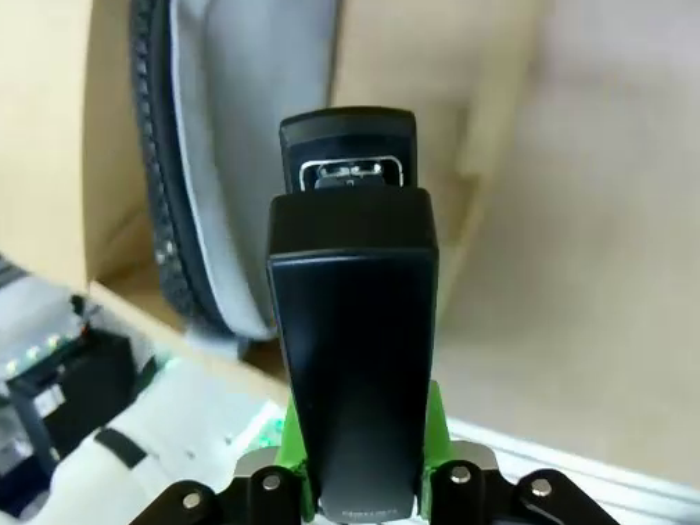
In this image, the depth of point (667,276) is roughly 21.5cm.
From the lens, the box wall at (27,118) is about 24.3cm away.
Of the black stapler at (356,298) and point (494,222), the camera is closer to the black stapler at (356,298).
